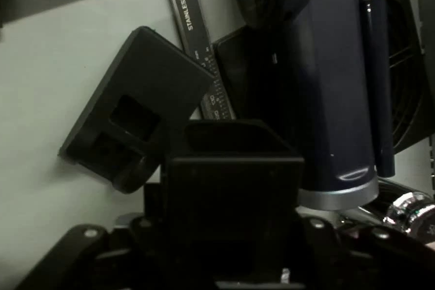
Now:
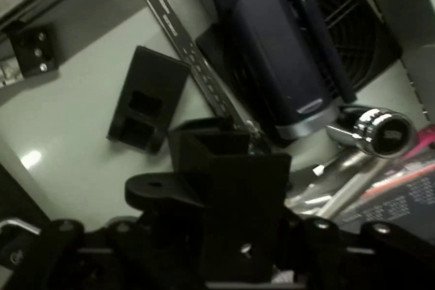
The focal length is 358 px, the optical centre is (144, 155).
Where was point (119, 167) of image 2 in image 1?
[62, 195]
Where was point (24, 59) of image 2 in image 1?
out of view
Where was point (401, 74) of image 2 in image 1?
[424, 151]
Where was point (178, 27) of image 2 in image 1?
[196, 19]
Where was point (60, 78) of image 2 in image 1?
[1, 42]
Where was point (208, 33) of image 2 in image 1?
[236, 39]
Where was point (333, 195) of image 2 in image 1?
hidden
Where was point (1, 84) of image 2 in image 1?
out of view
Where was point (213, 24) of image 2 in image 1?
[246, 27]
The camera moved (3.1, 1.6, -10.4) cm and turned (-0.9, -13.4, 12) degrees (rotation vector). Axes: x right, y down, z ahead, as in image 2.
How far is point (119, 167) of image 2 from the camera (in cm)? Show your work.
In image 1: (62, 195)
Lens distortion: small
With the camera's turn undone = (62, 195) rotated by (0.9, 13.4, -12) degrees = (156, 196)
Shift in x = 156 - 119 = 37 px
Pixels from centre = 156 - 144 = 12 px
Depth = (focal length × move right - pixels from centre × move ahead) / shift = (358 × 3.1 - 12 × (-10.4)) / 37 = (1109.8 - (-124.8)) / 37 = 1234.6 / 37 = 33.4 cm
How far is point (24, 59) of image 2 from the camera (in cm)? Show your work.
In image 1: out of view, so can't triangulate
Depth by eye ≈ 29.8 cm
